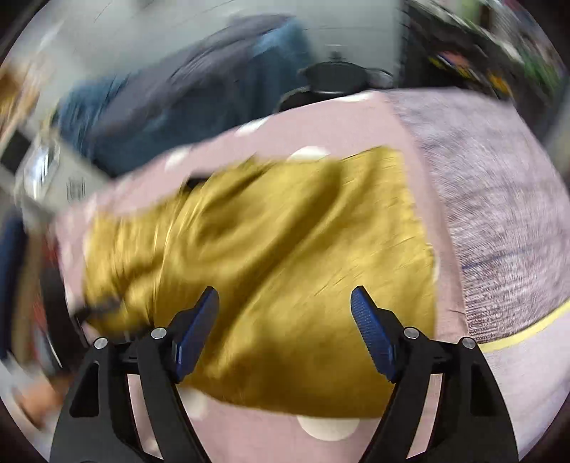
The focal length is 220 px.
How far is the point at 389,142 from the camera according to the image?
0.266 m

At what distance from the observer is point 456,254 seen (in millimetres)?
182

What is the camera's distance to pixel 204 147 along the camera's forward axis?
1.434 feet

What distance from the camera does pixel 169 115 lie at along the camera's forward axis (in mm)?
690

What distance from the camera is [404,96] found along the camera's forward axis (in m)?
0.291

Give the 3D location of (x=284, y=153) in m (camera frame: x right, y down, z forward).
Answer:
(0.001, -0.125, 0.331)

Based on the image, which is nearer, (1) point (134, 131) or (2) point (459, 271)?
(2) point (459, 271)

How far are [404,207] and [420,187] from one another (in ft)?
0.213

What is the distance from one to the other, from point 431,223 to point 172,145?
1.055 meters

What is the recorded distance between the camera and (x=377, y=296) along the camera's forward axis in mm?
168

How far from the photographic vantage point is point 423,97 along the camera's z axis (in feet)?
0.895

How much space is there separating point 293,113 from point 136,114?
0.836m

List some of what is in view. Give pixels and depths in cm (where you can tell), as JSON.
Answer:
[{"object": "grey striped cloth", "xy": [499, 213]}, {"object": "garment", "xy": [278, 256]}, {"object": "black chair", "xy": [335, 82], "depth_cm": 74.3}]

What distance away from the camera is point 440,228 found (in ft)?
0.659

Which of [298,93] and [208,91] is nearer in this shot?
[208,91]

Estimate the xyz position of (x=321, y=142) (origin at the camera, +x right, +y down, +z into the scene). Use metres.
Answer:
(0.057, -0.139, 0.313)

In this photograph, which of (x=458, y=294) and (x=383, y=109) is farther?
(x=383, y=109)

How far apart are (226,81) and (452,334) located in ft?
2.610
